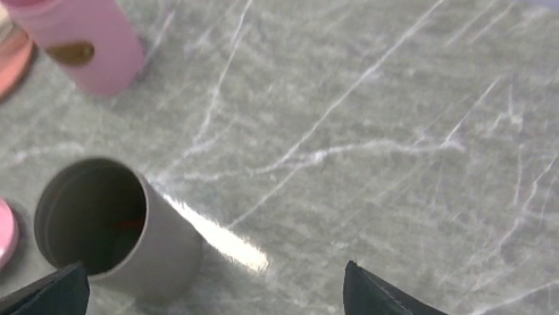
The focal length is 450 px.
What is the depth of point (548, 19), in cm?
48.8
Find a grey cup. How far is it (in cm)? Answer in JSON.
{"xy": [158, 260], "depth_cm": 39.0}
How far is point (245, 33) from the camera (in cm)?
56.5
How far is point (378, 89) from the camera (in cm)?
50.6
